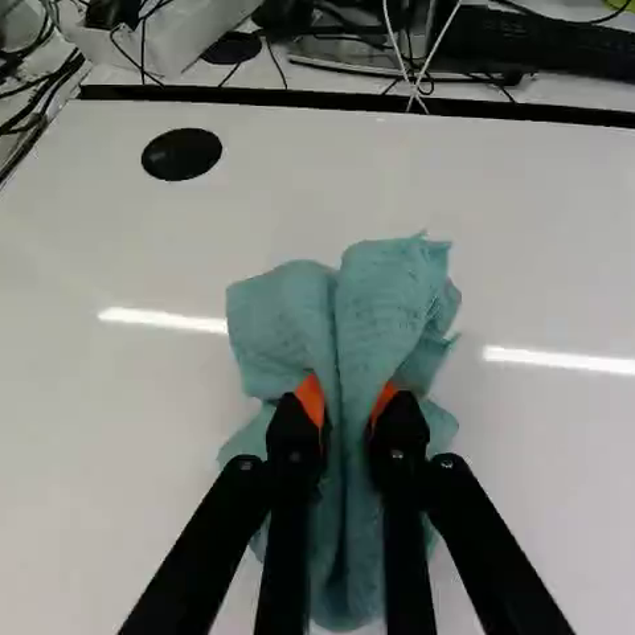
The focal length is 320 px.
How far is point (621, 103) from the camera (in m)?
0.392
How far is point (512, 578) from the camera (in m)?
0.085
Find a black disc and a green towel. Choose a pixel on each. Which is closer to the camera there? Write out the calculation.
Black disc: pixel (180, 155), depth ≈ 34.9 cm
Green towel: pixel (363, 324), depth ≈ 15.5 cm
Depths: 15.5 < 34.9
Closer: green towel
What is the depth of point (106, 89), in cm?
39.9
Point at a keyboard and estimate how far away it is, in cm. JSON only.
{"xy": [483, 33], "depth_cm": 39.5}
